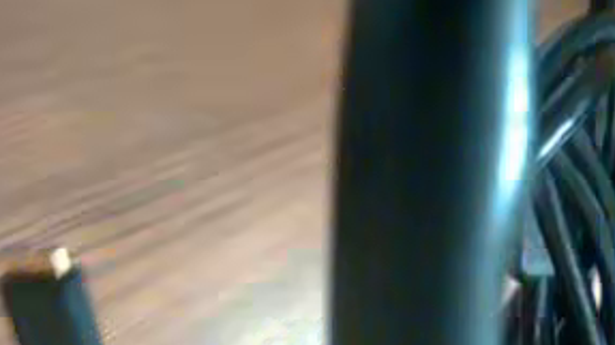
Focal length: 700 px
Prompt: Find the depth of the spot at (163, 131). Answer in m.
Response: ~0.361 m

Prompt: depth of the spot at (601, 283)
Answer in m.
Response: ~0.129 m

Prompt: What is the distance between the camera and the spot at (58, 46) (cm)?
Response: ~34.3 cm

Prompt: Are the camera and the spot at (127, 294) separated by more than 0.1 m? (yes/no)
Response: Yes

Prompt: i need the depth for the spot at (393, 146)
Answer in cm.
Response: ~5.1 cm

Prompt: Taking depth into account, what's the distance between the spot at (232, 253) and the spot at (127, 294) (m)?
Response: ~0.059 m

